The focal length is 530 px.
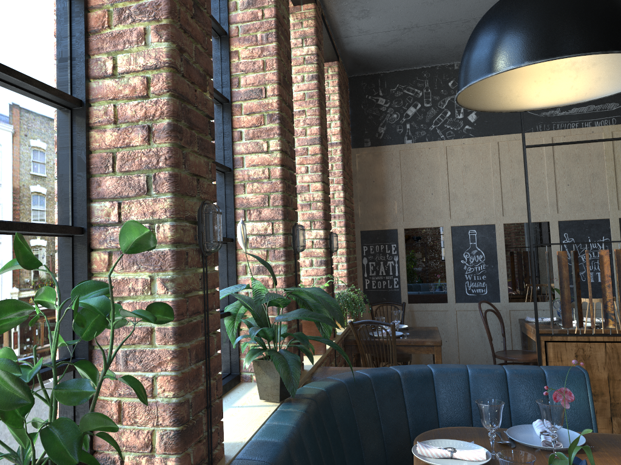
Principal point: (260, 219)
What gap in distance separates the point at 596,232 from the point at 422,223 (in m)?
1.56

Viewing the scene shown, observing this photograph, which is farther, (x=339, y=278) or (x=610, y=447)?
(x=339, y=278)

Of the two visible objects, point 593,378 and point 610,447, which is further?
point 593,378

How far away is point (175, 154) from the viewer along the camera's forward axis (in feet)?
4.52

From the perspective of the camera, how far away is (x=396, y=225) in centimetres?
551

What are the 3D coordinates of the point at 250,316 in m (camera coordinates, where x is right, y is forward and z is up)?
(-0.04, 2.56, -0.47)

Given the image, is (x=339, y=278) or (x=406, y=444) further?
(x=339, y=278)

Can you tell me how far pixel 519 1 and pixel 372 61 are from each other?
4090mm

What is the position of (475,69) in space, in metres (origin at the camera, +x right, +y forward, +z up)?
(0.59, 1.47, 0.41)

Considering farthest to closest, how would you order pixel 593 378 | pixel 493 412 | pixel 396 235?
pixel 396 235
pixel 593 378
pixel 493 412

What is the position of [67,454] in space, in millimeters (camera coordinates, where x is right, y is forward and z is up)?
(-288, 801, -354)

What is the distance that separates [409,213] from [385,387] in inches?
125

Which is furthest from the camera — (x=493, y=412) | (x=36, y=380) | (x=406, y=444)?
(x=406, y=444)

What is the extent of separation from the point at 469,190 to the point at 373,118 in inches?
48.2

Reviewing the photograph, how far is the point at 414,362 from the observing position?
5.39m

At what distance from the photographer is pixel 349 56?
5176 mm

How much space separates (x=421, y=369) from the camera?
2671 millimetres

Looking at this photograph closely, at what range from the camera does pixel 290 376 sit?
1997 millimetres

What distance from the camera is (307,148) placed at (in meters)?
3.76

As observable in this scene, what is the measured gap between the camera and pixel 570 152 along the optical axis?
201 inches

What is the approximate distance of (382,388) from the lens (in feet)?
8.46

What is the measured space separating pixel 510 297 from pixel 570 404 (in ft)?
9.55

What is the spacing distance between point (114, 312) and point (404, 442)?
2011 mm
